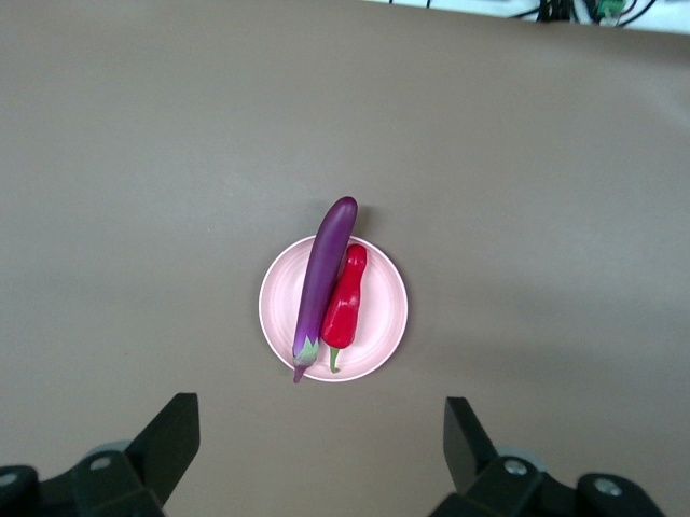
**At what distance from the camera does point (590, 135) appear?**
approx. 54.2 centimetres

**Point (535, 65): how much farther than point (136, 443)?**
approx. 42.7 centimetres

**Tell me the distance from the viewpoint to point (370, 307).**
approx. 56.8 centimetres

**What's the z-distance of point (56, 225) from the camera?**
approx. 60.7 centimetres

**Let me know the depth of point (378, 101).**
approx. 56.2 centimetres

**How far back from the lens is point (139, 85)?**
approx. 58.8 centimetres

